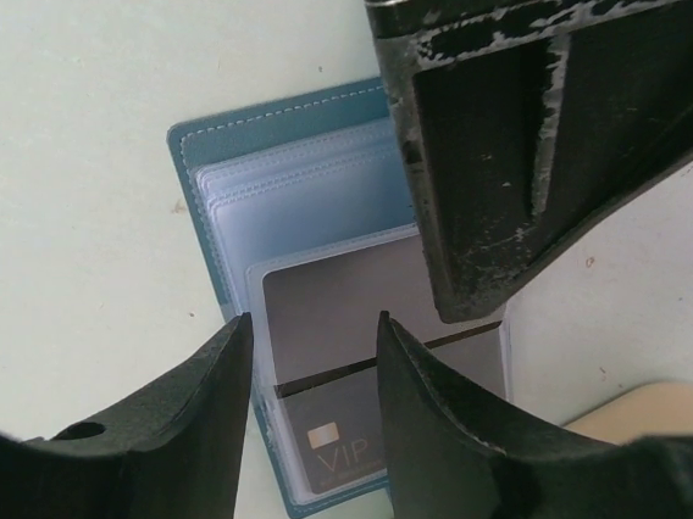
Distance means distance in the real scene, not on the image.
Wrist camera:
Calculate the distance from the spot at [269, 168] to the spot at [641, 429]. Answer in a sentence. -> It comes to 0.186 metres.
How far off is the spot at [16, 20] from whoever took this picture? Tell me briefly. -> Looks like 0.132 metres.
Camera-to-spot at [641, 429] range? Tell me briefly. -> 0.221 metres from the camera.
Which sits in front relative to the camera, the spot at [172, 227] or the spot at [641, 151]? Answer in a sentence. -> The spot at [641, 151] is nearer the lens.
From where this photo was taken, how far away is the spot at [269, 168]? Answer in a sentence. -> The spot at [269, 168] sits about 0.155 metres away.
